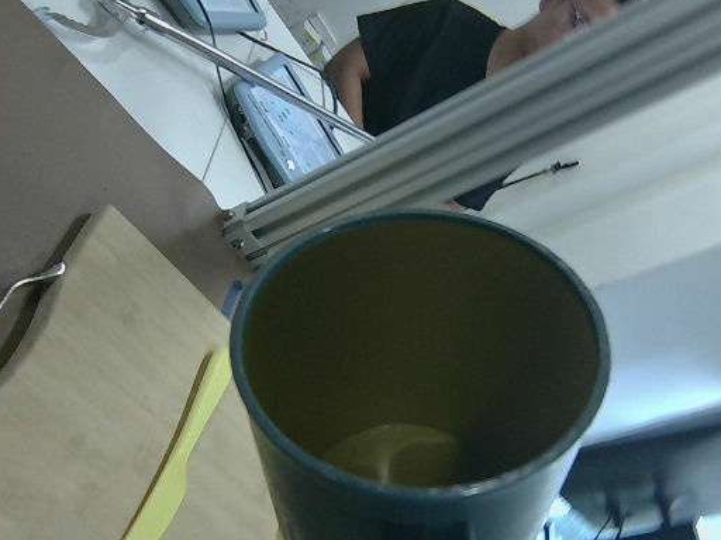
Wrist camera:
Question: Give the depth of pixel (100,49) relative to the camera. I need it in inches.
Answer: 21.9 inches

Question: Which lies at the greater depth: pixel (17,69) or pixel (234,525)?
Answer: pixel (234,525)

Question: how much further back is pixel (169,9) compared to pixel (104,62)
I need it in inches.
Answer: 6.4 inches

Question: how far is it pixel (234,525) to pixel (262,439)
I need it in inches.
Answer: 16.3 inches

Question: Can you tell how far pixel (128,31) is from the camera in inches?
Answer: 24.1 inches

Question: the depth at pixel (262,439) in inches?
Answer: 4.5 inches

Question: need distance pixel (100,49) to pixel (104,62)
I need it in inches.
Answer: 0.4 inches

